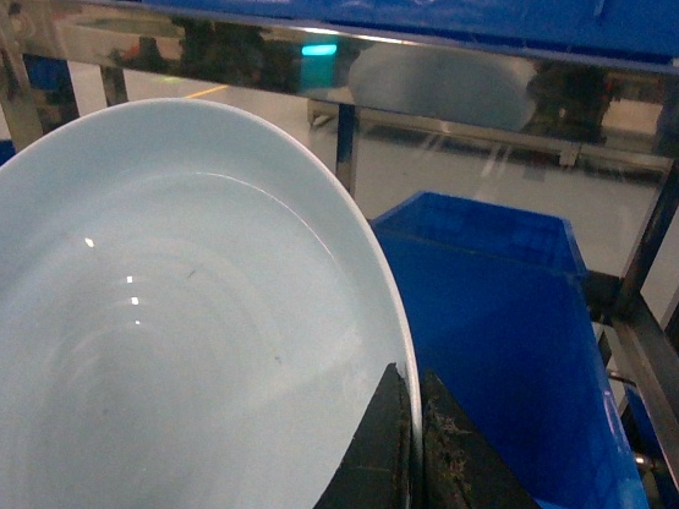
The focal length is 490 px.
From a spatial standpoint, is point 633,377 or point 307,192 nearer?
point 307,192

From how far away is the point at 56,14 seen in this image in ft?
1.138

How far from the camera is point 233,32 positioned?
0.296 m

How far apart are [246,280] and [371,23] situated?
0.784 feet

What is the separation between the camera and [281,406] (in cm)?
11.8

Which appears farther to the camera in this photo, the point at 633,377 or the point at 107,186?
the point at 633,377

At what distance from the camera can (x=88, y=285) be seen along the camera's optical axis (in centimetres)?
15.0

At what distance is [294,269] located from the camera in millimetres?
124

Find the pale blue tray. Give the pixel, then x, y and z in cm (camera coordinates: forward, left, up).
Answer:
(159,356), at (13.4, 4.9, -2.8)

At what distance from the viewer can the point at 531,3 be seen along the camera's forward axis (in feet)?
0.872

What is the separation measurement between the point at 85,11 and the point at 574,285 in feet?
1.879

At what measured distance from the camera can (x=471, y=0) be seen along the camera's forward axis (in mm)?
279

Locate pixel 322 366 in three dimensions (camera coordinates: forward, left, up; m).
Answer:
(0.115, 0.004, -0.026)

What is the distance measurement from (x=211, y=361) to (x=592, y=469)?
337 millimetres

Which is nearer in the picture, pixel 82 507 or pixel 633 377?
pixel 82 507

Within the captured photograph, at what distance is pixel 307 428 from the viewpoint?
11.3 centimetres

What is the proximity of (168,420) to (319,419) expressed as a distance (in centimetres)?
4.3

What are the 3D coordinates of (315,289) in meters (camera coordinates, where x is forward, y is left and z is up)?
(0.120, 0.006, -0.009)
